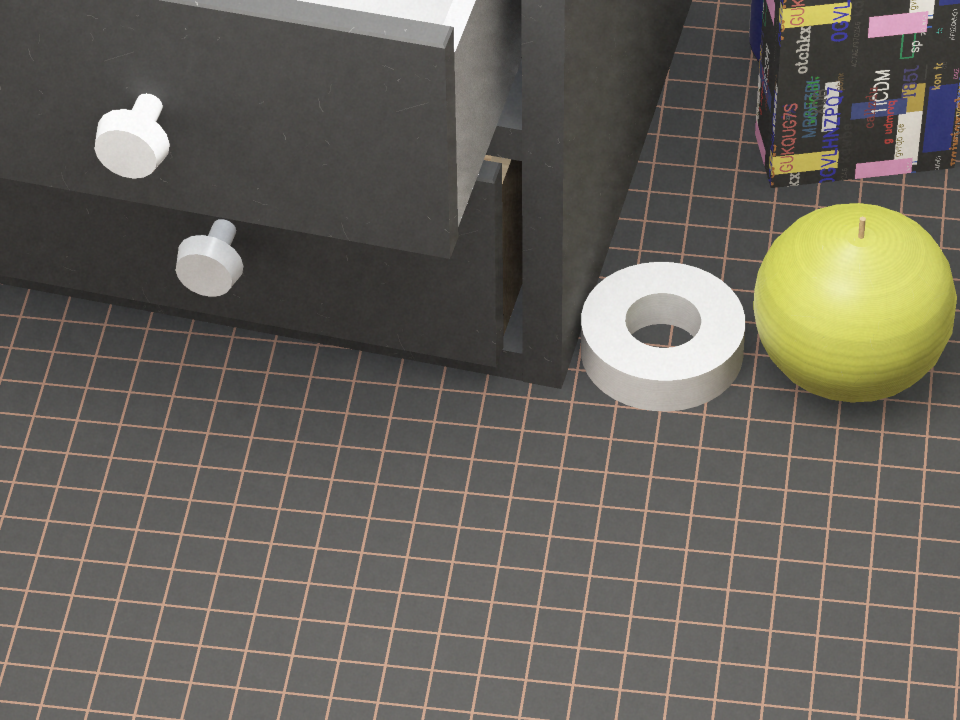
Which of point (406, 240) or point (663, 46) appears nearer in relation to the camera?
point (406, 240)

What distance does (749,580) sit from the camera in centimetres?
141.5

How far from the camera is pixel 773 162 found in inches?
61.25

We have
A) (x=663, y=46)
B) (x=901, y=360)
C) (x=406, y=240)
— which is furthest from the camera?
(x=663, y=46)

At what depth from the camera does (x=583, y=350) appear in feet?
4.888

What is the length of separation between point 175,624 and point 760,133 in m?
0.364

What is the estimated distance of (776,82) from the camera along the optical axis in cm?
152.4

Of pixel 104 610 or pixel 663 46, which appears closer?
pixel 104 610

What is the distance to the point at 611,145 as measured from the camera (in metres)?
1.500

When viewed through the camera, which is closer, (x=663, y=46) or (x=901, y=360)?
(x=901, y=360)

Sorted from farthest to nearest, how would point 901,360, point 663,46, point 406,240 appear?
1. point 663,46
2. point 901,360
3. point 406,240

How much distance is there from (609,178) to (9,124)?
0.287 m

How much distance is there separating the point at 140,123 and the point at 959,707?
1.273ft

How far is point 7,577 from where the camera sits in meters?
1.421

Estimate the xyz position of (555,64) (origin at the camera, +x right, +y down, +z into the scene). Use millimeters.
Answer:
(29, -113, 1355)

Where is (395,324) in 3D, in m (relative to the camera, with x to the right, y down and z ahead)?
(-0.035, -0.015, 1.468)

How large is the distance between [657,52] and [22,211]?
298 millimetres

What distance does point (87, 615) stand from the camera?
1.407 meters

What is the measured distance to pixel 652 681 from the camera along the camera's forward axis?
1381 millimetres

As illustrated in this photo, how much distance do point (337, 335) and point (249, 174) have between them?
0.166 m

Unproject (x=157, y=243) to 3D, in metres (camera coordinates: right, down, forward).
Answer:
(-0.134, -0.048, 1.470)

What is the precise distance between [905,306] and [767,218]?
0.140 meters

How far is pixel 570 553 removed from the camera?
142.6 centimetres
